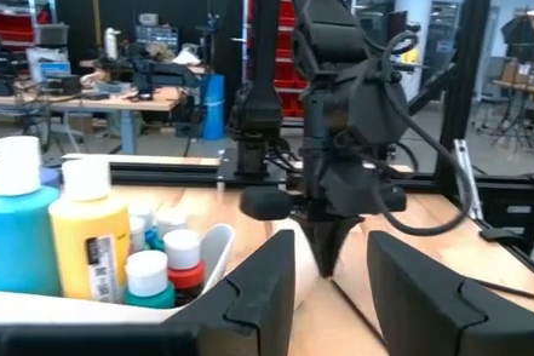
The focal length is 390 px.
The blue bottle located at (10, 210) — depth? Answer in a sentence.

The camera is 25.0 centimeters from the blue bottle located at (10, 210).

What's the range from the camera to the yellow bottle located at (89, 214)? Tell me briefly.

Looks like 25.1 centimeters.

How long is the yellow bottle located at (89, 214) in reality? Tell me briefly.

around 9.6 centimeters

